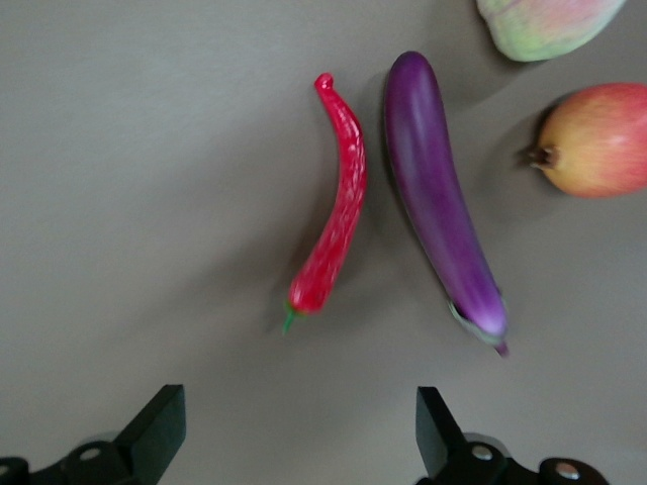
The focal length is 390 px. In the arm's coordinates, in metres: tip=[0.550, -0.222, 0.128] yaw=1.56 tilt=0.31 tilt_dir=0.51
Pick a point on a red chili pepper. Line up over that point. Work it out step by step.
Red chili pepper: at (310, 287)
Going straight down, the gripper lands at: (282, 268)
Error right in the picture: about 0.018 m
Error up in the picture: about -0.006 m
Picture right, in the arm's axes = (cos(yaw), sin(yaw)) = (cos(1.56), sin(1.56)) = (0.011, 1.000)
Picture up, in the arm's axes = (-sin(yaw), cos(yaw)) = (-1.000, 0.011)
Move = error right * picture right + error up * picture up = 0.018 * (0.011, 1.000) + (-0.006) * (-1.000, 0.011) = (0.006, 0.018) m
Goal = tip + move = (0.550, -0.222) + (0.006, 0.018) = (0.556, -0.204) m
Length of the move = sqrt(0.006^2 + 0.018^2) = 0.019 m
Lined up before the move (within 0.02 m)? 0.019 < 0.02, so yes
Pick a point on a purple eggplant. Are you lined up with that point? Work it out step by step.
Purple eggplant: at (419, 147)
Going straight down, the gripper lands at: (282, 268)
Error right in the picture: about 0.086 m
Error up in the picture: about 0.088 m
Picture right, in the arm's axes = (cos(yaw), sin(yaw)) = (cos(1.56), sin(1.56)) = (0.011, 1.000)
Picture up, in the arm's axes = (-sin(yaw), cos(yaw)) = (-1.000, 0.011)
Move = error right * picture right + error up * picture up = 0.086 * (0.011, 1.000) + 0.088 * (-1.000, 0.011) = (-0.087, 0.087) m
Goal = tip + move = (0.550, -0.222) + (-0.087, 0.087) = (0.463, -0.135) m
Length of the move = sqrt((-0.087)^2 + 0.087^2) = 0.123 m
Lined up (within 0.02 m)? 0.123 >= 0.02, so no
